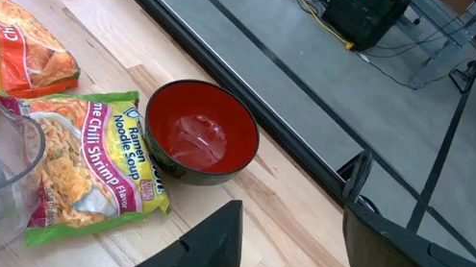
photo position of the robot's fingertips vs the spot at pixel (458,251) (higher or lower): Higher.
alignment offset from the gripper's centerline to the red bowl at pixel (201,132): 8.0 centimetres to the left, 3.2 centimetres down.
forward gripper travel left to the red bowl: 23.1 centimetres.
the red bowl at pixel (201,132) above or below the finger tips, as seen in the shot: Above.
